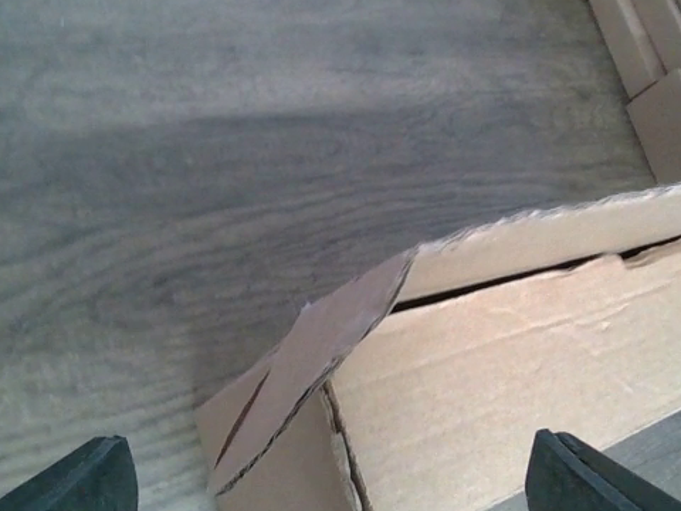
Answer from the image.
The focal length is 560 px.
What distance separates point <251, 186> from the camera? 372 millimetres.
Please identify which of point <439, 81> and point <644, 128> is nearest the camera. Point <439, 81>.
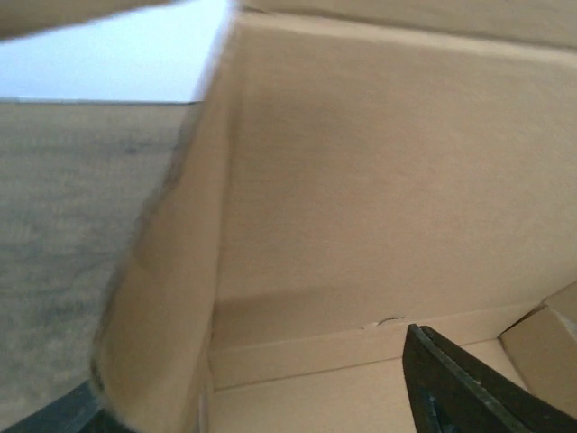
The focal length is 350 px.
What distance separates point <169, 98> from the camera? 478 millimetres.
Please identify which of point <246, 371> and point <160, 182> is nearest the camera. Point <246, 371>.
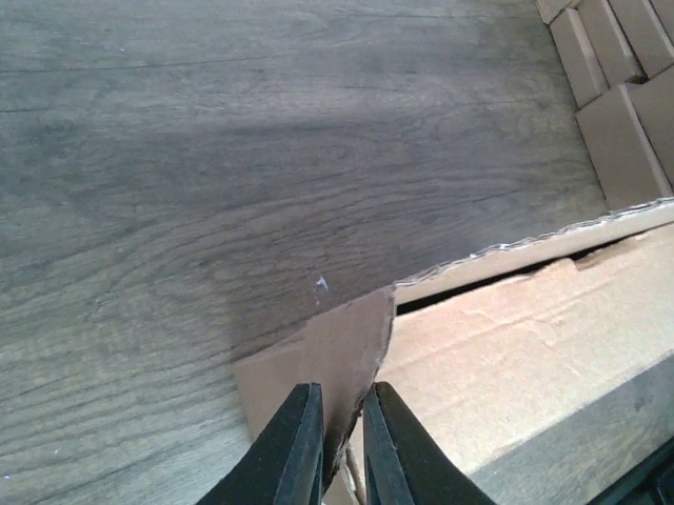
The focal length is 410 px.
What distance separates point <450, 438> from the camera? 139 millimetres.
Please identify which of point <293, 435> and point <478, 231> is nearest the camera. Point <293, 435>.
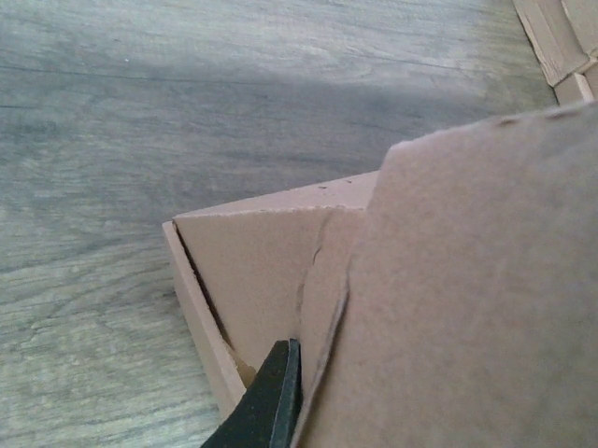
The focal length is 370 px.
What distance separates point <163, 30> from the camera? 310 millimetres.
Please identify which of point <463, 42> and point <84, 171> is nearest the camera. Point <84, 171>.
